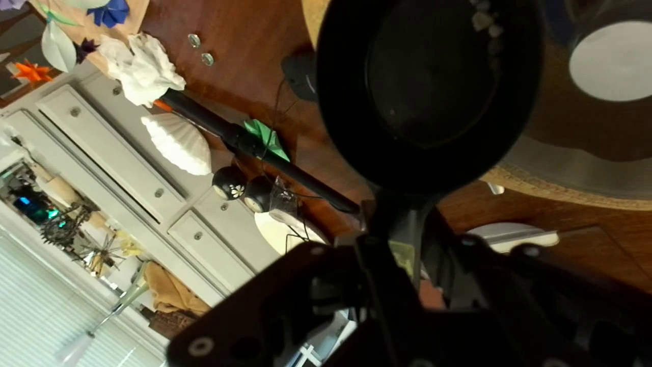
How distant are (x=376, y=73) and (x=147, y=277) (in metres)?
1.755

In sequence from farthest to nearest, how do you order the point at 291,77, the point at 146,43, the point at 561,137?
1. the point at 146,43
2. the point at 291,77
3. the point at 561,137

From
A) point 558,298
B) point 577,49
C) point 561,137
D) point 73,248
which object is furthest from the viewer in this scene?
point 73,248

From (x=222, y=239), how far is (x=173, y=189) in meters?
0.319

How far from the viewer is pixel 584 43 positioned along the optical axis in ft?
0.568

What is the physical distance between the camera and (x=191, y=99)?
63.1 cm

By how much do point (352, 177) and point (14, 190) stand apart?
13.448ft

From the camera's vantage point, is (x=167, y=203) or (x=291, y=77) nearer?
(x=291, y=77)

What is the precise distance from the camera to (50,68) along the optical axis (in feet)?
2.014

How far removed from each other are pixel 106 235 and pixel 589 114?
189.4 cm

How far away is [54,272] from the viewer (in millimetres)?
1752

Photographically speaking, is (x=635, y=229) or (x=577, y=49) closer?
(x=577, y=49)

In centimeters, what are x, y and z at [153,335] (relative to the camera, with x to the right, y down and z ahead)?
(-88.9, 76.9, 190.8)

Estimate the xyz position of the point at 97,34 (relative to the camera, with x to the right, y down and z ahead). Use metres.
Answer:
(-0.379, -0.248, 0.616)

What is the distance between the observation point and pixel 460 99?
16.4 cm

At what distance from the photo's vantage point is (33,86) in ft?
4.651

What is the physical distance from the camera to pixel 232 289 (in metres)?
1.734

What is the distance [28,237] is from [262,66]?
1781 mm

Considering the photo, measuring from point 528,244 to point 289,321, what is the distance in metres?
0.081

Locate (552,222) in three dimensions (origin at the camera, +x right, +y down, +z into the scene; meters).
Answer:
(0.233, 0.039, 0.388)

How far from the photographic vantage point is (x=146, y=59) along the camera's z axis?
615mm

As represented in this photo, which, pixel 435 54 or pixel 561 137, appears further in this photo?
pixel 561 137

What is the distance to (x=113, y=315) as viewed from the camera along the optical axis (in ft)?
5.948
